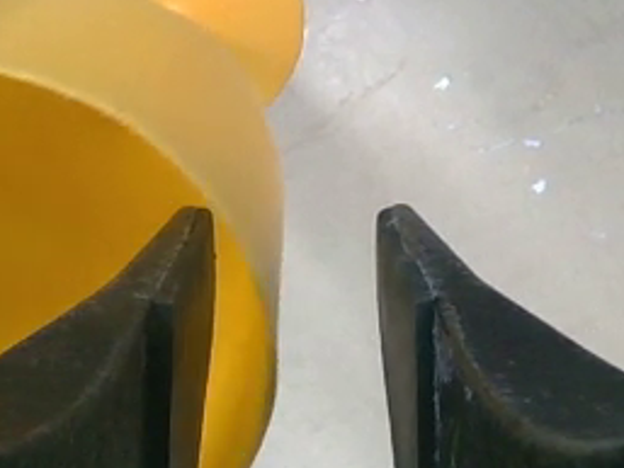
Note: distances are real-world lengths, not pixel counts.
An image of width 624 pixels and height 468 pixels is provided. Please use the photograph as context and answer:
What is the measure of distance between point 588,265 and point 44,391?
433 millimetres

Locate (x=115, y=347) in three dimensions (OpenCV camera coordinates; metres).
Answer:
(-0.018, 0.010, 0.090)

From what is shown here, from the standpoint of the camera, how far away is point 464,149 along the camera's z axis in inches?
19.30

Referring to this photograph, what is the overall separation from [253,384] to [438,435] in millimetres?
62

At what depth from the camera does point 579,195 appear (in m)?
0.481

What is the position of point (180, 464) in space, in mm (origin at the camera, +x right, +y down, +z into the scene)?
(-13, 23, 99)

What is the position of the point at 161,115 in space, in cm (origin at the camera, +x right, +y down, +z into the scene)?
(-2.0, -1.6, 12.6)

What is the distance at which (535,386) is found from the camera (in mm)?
80

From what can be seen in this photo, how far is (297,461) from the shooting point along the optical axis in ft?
1.665

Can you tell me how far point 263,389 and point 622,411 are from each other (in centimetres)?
7.0

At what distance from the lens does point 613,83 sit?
1.567ft

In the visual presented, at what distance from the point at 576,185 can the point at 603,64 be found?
0.063m

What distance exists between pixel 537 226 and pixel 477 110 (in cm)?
6.6

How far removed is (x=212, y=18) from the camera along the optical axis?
266 millimetres

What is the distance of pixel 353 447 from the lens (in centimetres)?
50.2

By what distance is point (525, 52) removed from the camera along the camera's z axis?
0.484m

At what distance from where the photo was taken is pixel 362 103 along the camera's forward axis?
0.498 m

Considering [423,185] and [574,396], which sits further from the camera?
[423,185]

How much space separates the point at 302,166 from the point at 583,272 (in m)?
0.153
